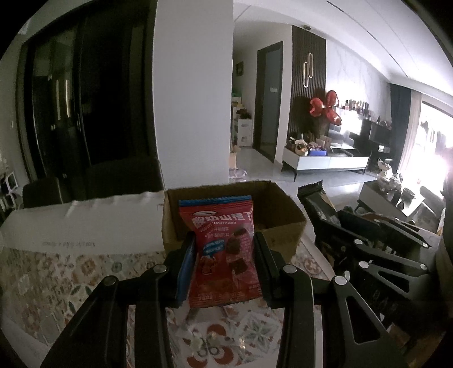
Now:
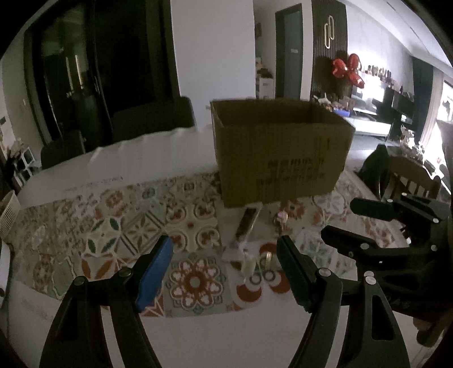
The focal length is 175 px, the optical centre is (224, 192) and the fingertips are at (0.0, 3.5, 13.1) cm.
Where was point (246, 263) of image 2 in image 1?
[193, 341]
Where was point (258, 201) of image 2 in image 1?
[208, 288]
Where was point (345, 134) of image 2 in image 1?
[293, 232]
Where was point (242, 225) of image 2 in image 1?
[192, 310]
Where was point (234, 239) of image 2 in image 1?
[184, 322]
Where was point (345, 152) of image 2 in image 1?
[296, 241]
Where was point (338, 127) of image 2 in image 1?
[283, 230]
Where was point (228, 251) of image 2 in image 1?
[180, 330]
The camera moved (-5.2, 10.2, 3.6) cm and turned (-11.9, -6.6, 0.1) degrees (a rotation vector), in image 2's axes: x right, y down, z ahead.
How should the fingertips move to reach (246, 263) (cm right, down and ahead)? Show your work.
In image 1: (193, 341)
Lens distortion: too large to triangulate
Depth by eye ≈ 22.0 cm
Right of the camera ≈ 2.9 cm
Down from the camera ≈ 9.5 cm
Offset = (right, down, depth) − fingertips = (2.9, 9.5, 22.0) − (0.0, 3.5, 13.1) = (2.9, 6.0, 8.9) cm
Between the fingers? no
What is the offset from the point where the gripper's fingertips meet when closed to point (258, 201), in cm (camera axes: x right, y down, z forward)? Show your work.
In image 1: (208, 288)
Lens distortion: too large to triangulate
Depth by eye ≈ 30.2 cm
Right of the camera = (x − centre x) × depth ÷ focal length = (258 − 224) × 30.2 ÷ 175 = 5.9 cm
Down from the camera = (y − centre y) × depth ÷ focal length = (201 − 192) × 30.2 ÷ 175 = 1.6 cm
Offset = (right, down, depth) − fingertips = (5.9, 1.6, 30.2) − (0.0, 3.5, 13.1) = (5.9, -1.9, 17.1) cm
Between the fingers? no
